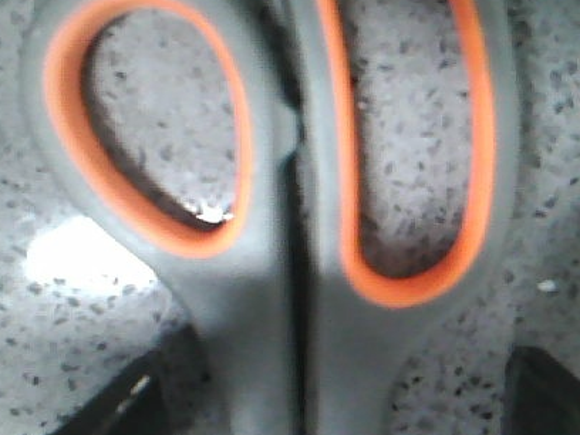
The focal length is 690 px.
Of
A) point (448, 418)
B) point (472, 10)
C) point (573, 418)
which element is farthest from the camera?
point (448, 418)

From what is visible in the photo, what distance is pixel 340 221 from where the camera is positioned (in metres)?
0.11

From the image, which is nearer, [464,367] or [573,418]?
[573,418]

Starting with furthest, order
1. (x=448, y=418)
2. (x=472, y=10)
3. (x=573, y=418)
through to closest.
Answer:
(x=448, y=418)
(x=472, y=10)
(x=573, y=418)

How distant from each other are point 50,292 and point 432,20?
0.273 ft

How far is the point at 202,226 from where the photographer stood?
12.2 cm

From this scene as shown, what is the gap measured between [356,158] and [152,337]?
5.0 cm

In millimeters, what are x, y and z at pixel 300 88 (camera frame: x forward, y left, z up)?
(115, -2, 21)

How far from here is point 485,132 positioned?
110mm

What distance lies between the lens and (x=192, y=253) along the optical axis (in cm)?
11.6

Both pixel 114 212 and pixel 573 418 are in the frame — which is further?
pixel 114 212

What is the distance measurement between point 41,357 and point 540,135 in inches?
3.87

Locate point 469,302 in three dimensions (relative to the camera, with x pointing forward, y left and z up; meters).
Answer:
(0.113, -0.030, -0.014)

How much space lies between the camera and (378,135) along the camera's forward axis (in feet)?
0.40

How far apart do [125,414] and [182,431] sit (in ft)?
0.13

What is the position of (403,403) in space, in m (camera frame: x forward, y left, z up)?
(0.128, -0.021, -0.034)

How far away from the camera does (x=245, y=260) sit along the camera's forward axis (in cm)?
11.5

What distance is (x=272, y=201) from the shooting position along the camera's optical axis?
0.370 feet

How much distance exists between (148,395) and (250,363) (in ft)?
0.07

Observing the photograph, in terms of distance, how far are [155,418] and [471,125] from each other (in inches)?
2.75

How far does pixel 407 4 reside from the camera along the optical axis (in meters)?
0.12

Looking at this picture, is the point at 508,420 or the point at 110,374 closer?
the point at 508,420

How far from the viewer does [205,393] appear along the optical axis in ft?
0.43
